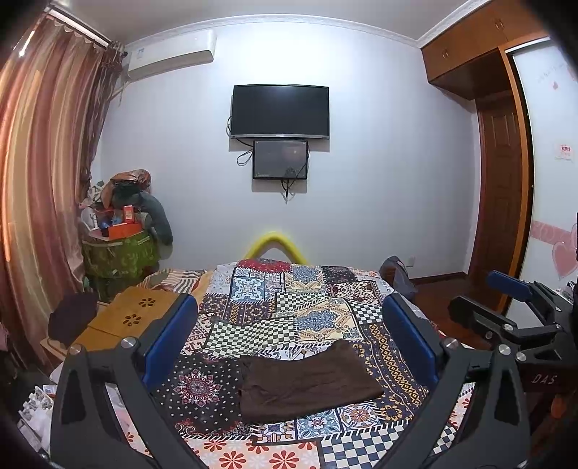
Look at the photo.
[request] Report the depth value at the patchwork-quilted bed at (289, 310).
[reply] Approximately 73 cm.
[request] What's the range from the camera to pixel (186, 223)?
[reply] Its depth is about 167 cm.
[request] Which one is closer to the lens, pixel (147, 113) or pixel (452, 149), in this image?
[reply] Pixel (147, 113).
